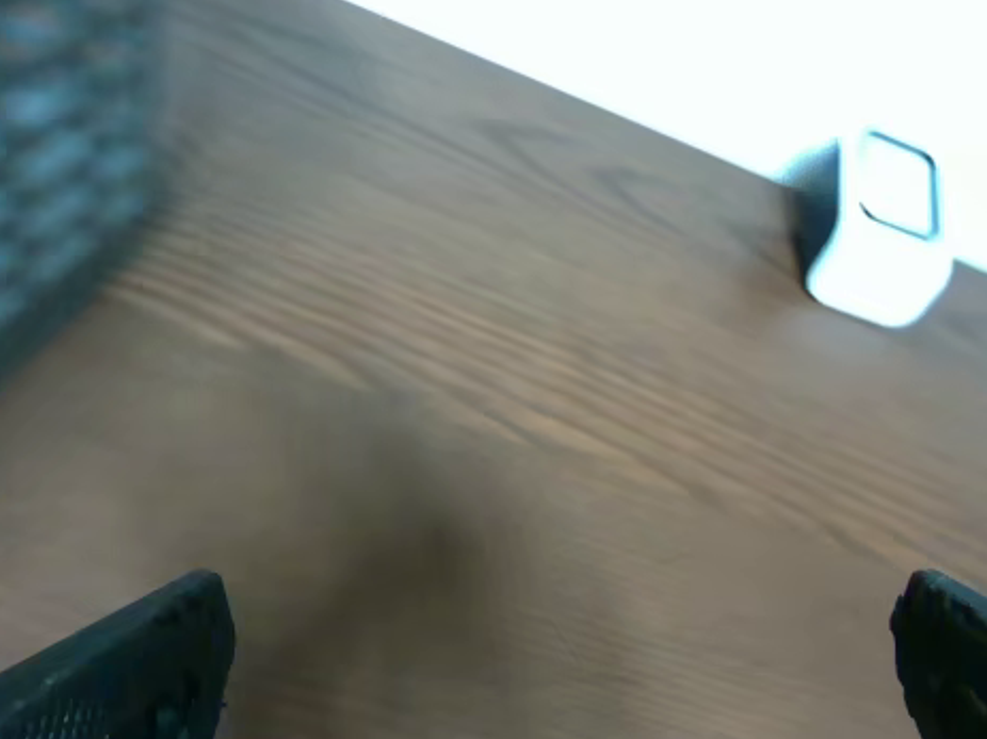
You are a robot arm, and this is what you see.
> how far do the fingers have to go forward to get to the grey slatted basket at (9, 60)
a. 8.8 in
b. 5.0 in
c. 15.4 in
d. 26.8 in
b
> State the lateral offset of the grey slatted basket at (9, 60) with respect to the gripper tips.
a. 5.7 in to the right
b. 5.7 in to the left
b
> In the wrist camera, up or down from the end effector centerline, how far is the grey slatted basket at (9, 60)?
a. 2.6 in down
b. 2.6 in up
b
